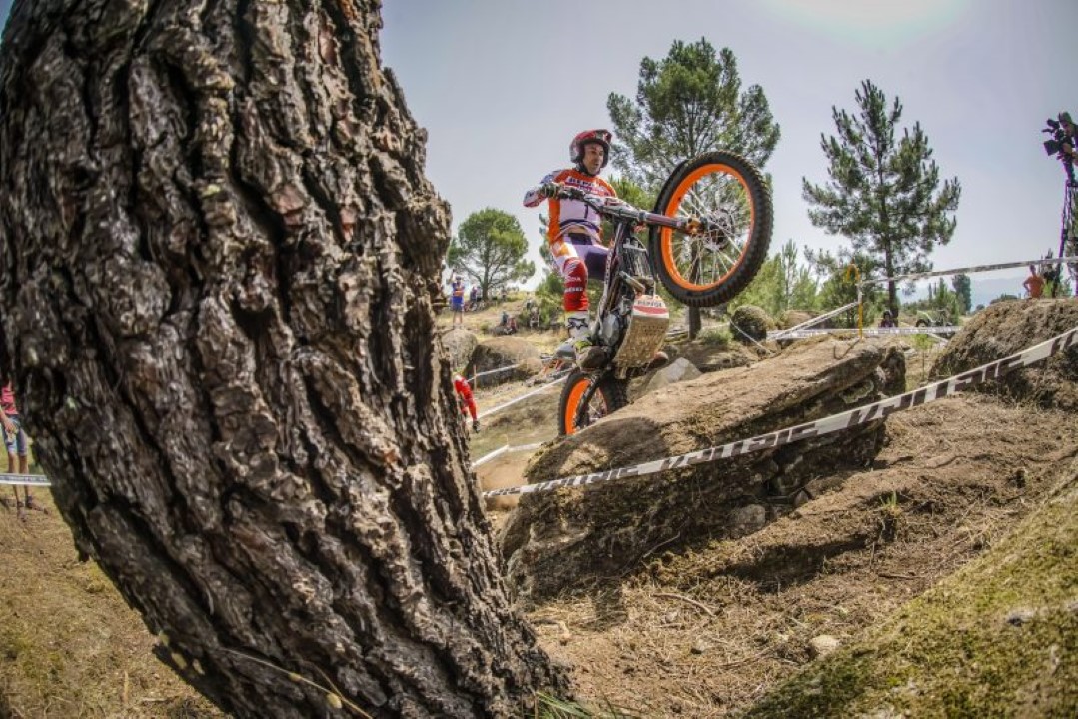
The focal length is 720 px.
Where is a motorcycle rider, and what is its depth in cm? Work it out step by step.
Pixel: (580, 238)
Opposite edges: (575, 136), (584, 368)
Size in pixels = √((584 − 575)² + (368 − 136)²) = 232 px
True size ≈ 128.5 cm
Depth = focal length × true size ÷ size in pixels = 720 × 128.5 ÷ 232 = 398.8 cm
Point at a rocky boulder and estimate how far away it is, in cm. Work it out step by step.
Pixel: (703, 489)
Opposite edges: (506, 557), (900, 363)
Size in pixels = √((900 − 506)² + (557 − 363)²) = 439 px
True size ≈ 169.6 cm
Depth = focal length × true size ÷ size in pixels = 720 × 169.6 ÷ 439 = 278.2 cm
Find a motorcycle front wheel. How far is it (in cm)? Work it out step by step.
Pixel: (723, 233)
Opposite edges: (694, 306), (731, 152)
Size in pixels = √((731 − 694)² + (306 − 152)²) = 158 px
True size ≈ 72.6 cm
Depth = focal length × true size ÷ size in pixels = 720 × 72.6 ÷ 158 = 330.8 cm
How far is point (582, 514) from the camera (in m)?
2.680
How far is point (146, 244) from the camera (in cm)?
129.0
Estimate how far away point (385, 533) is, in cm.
142.2
